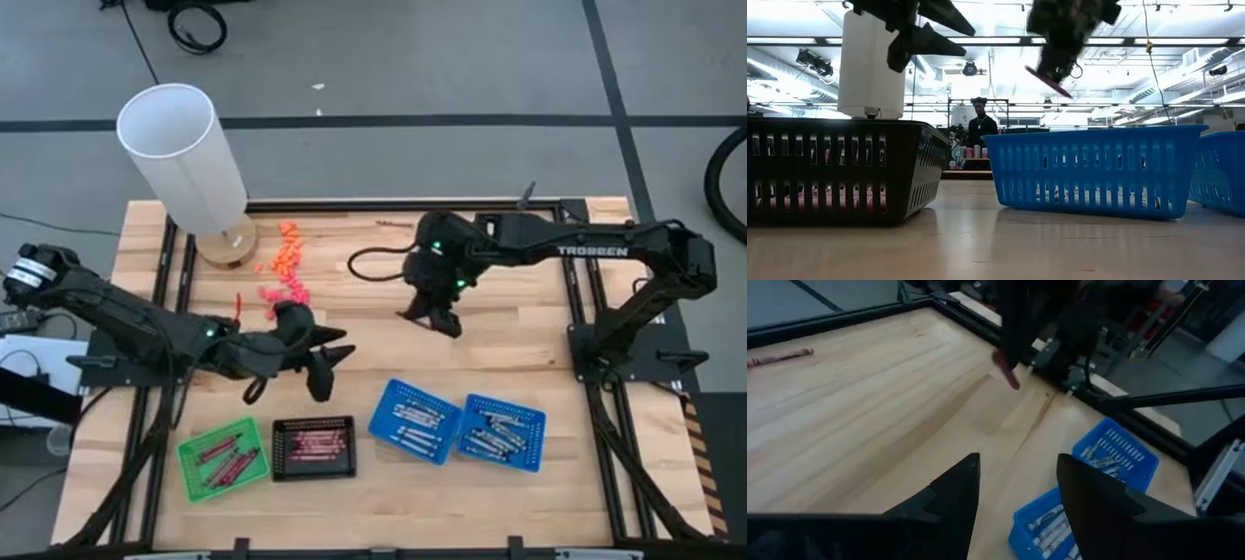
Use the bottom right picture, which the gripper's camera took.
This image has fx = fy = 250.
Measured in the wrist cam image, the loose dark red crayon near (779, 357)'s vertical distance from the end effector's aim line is 0.8 in up.
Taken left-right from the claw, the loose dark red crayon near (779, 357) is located 12.7 in left.
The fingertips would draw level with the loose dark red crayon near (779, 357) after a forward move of 10.5 in.
